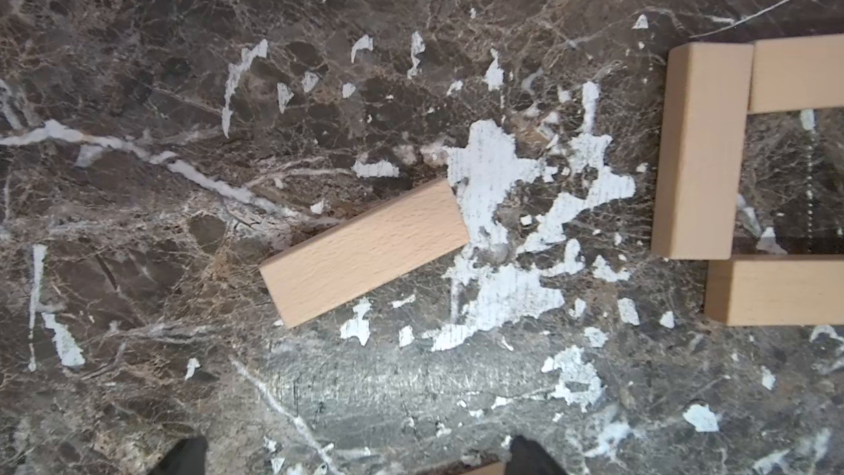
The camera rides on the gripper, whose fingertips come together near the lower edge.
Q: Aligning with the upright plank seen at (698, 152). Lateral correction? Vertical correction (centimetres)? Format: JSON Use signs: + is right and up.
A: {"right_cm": 15, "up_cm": 3}
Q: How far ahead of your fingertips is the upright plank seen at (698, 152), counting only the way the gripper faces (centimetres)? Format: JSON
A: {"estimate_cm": 12}
